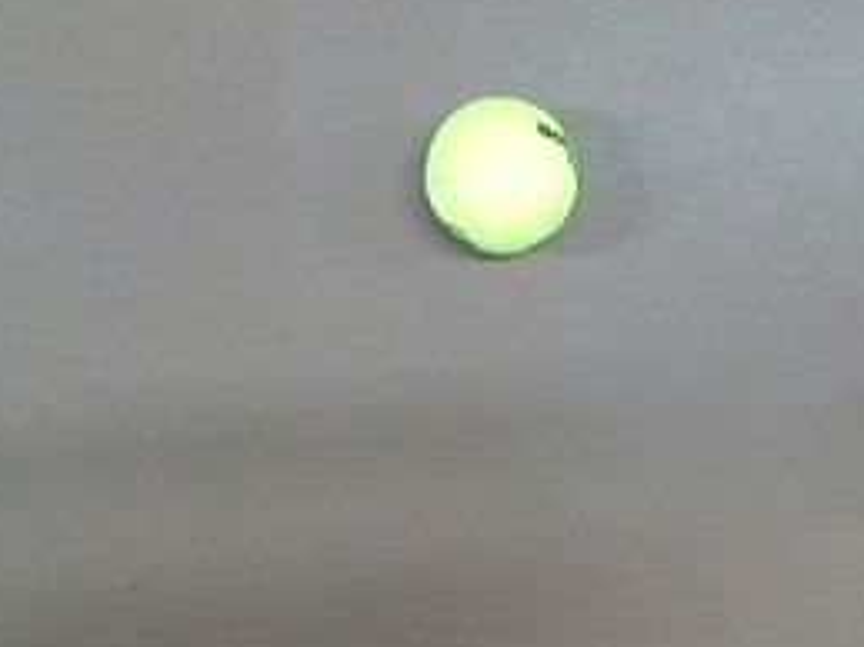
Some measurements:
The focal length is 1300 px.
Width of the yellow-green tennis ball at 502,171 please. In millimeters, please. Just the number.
66
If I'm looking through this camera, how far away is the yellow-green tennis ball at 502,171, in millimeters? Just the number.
548
